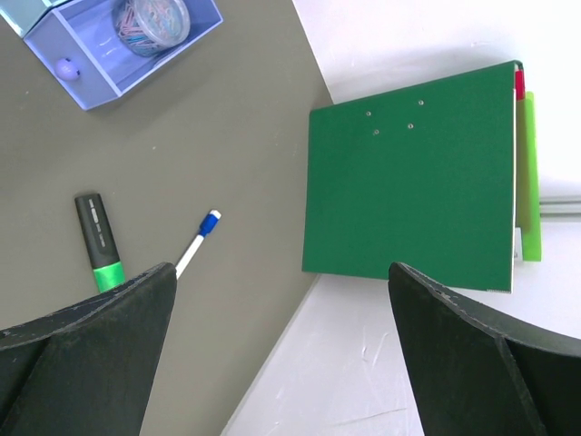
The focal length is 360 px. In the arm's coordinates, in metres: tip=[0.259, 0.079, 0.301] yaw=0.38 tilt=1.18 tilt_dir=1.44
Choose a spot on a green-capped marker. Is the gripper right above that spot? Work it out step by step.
Green-capped marker: at (103, 256)
Where the gripper would land: (49, 253)
Offset right in the picture ≈ 0.043 m
Offset up in the picture ≈ -0.003 m
Picture right, in the arm's axes = (cos(yaw), sin(yaw)) = (cos(0.38), sin(0.38)) = (0.929, 0.371)
Picture up, in the arm's axes = (-sin(yaw), cos(yaw)) = (-0.371, 0.929)
Move = offset right * picture right + offset up * picture up = 0.043 * (0.929, 0.371) + (-0.003) * (-0.371, 0.929) = (0.041, 0.013) m
New position = tip + move = (0.259, 0.079) + (0.041, 0.013) = (0.300, 0.092) m
Distance to move = sqrt(0.041^2 + 0.013^2) = 0.043 m
Lined up (within 0.02 m)? 0.043 >= 0.02, so no
